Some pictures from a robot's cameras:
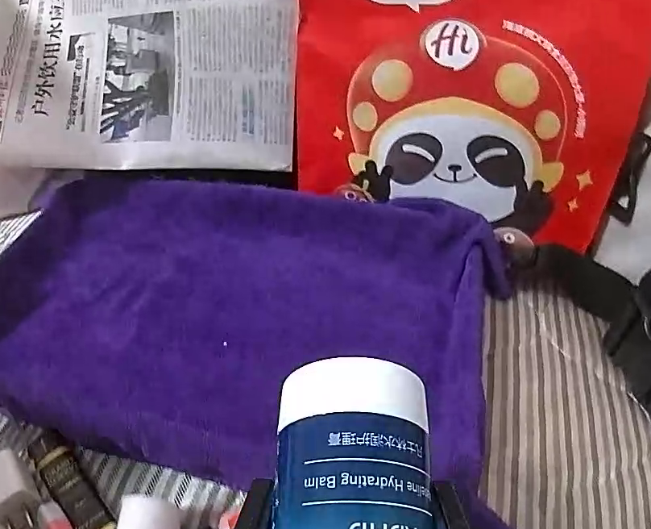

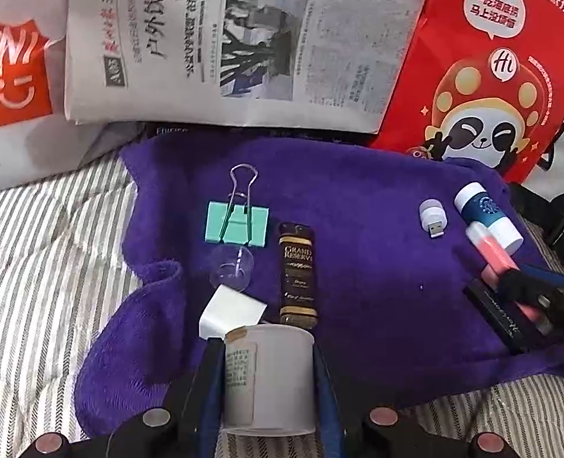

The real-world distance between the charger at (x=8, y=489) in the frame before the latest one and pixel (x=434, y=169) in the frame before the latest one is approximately 31.7 cm.
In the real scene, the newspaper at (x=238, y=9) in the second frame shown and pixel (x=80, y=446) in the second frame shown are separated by 26.6 cm, point to point.
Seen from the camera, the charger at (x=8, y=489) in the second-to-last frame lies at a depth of 18.3 cm.
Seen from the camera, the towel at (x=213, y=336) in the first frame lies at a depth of 28.9 cm.
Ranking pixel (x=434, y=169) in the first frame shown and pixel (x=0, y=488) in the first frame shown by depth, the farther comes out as pixel (x=434, y=169) in the first frame shown.
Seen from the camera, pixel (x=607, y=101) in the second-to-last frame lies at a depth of 27.0 cm.
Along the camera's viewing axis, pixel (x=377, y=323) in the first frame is 29.9 cm out.
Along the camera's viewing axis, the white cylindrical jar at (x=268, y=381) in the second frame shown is 9.4 cm out.
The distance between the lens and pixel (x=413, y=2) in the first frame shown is 28.0 cm.
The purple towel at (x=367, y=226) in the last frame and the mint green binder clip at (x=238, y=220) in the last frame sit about 10.9 cm from each other.
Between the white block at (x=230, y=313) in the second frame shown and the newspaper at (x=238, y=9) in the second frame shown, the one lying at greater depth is the newspaper.
